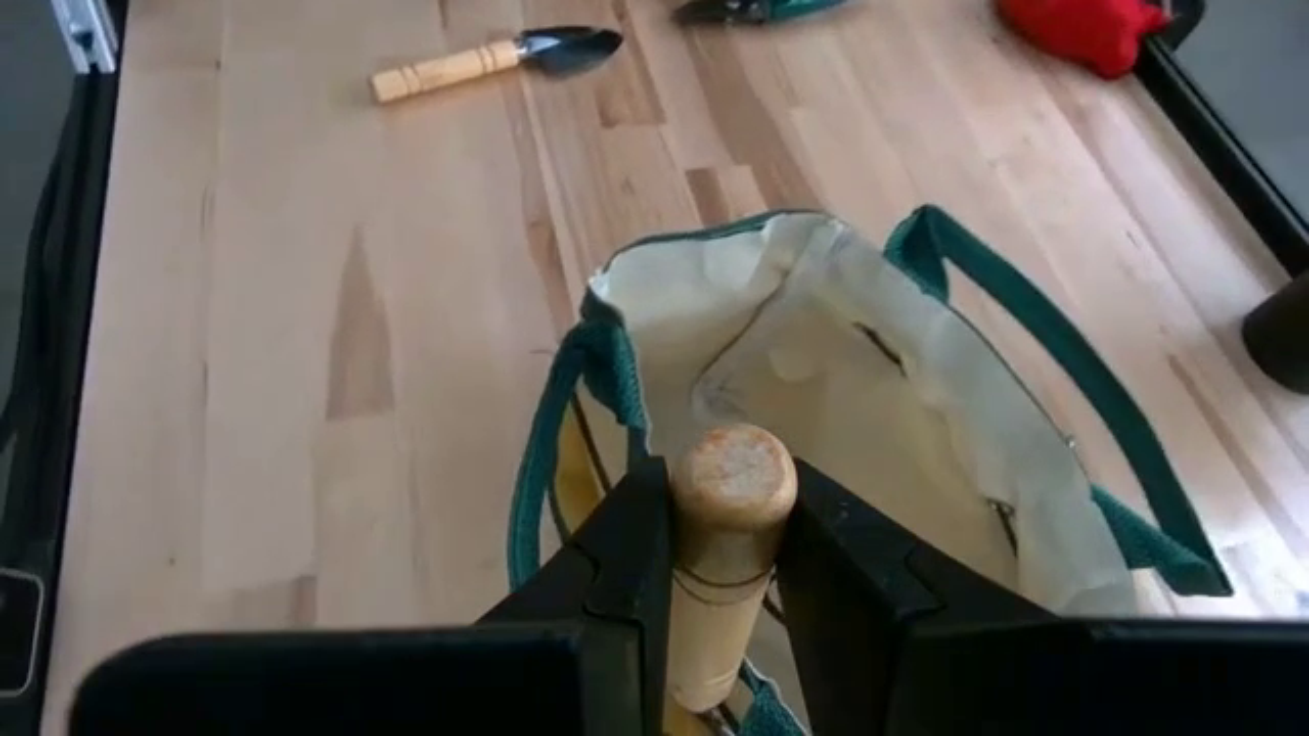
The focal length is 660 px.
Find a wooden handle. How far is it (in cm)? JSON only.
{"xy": [420, 78], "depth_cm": 40.9}
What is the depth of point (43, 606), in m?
0.258
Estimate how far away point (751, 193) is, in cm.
42.1
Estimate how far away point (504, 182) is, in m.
0.394
